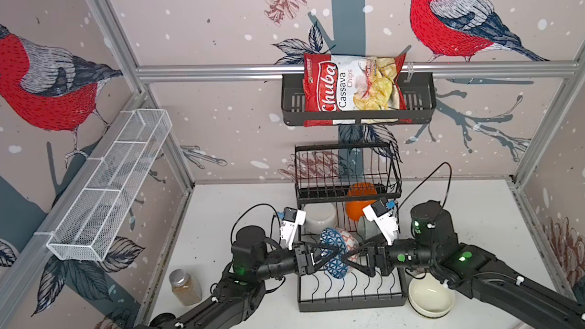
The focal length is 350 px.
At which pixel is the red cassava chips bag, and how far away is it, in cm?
(353, 90), 88.7 cm
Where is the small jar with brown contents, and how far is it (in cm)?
(179, 280), 86.0 cm
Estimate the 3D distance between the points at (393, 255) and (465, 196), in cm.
63.9
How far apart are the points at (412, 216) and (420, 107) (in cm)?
44.5
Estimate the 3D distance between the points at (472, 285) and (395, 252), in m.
0.156
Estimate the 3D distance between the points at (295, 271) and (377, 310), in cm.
28.9
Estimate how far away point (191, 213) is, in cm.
116.6
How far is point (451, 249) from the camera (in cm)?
62.8
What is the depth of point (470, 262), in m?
0.592
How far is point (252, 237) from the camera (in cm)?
67.6
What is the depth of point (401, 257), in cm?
67.0
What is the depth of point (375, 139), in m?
1.163
